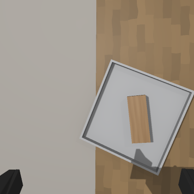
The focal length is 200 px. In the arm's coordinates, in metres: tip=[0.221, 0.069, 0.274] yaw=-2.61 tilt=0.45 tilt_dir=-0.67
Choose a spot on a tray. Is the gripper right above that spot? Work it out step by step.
Tray: at (115, 119)
Spot straight below the gripper: (123, 118)
Error right in the image ≈ -0.014 m
Error up in the image ≈ -0.002 m
Image right, in the arm's axes = (cos(yaw), sin(yaw)) = (cos(-2.61), sin(-2.61)) = (-0.862, -0.507)
Image up, in the arm's axes = (-sin(yaw), cos(yaw)) = (0.507, -0.862)
Move = error right × image right + error up × image up = -0.014 × (-0.862, -0.507) + (-0.002) × (0.507, -0.862) = (0.011, 0.009) m
Target = tip + move = (0.221, 0.069) + (0.011, 0.009) = (0.232, 0.078) m
Distance to move = √(0.011² + 0.009²) = 0.014 m
Lined up (within 0.02 m)? 0.014 < 0.02, so yes
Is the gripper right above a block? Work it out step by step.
Block: at (138, 119)
Spot straight below the gripper: (123, 118)
Error right in the image ≈ 0.027 m
Error up in the image ≈ 0.002 m
Image right, in the arm's axes = (cos(yaw), sin(yaw)) = (cos(-2.61), sin(-2.61)) = (-0.862, -0.507)
Image up, in the arm's axes = (-sin(yaw), cos(yaw)) = (0.507, -0.862)
Move = error right × image right + error up × image up = 0.027 × (-0.862, -0.507) + 0.002 × (0.507, -0.862) = (-0.022, -0.015) m
Target = tip + move = (0.221, 0.069) + (-0.022, -0.015) = (0.199, 0.054) m
Distance to move = √((-0.022)² + (-0.015)²) = 0.027 m
Lined up (within 0.02 m)? 0.027 ≥ 0.02, so no
